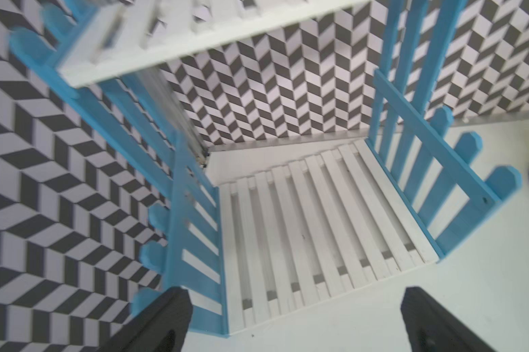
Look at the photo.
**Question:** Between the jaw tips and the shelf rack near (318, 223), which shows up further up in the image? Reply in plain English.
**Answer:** In the image, the shelf rack near (318, 223) appears further up.

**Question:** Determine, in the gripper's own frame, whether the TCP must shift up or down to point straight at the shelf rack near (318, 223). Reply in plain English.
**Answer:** The gripper should go down.

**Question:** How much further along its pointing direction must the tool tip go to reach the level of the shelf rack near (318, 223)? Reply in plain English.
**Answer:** Approximately 209 millimetres.

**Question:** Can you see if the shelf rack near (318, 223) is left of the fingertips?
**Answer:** nope

